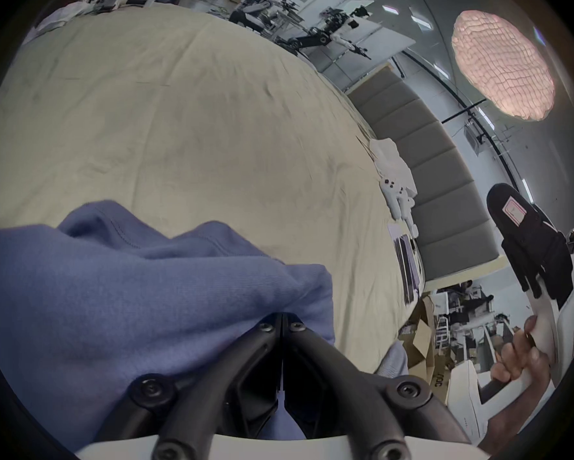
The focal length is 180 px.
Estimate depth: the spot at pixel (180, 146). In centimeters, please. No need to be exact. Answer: 13 centimeters
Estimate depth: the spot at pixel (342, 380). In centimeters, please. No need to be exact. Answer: 5 centimeters
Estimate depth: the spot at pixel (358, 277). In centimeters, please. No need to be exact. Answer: 23 centimeters
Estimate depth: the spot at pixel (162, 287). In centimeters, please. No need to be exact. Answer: 8 centimeters
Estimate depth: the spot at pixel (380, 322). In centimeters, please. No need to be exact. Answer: 24 centimeters
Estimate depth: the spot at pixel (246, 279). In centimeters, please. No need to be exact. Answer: 11 centimeters
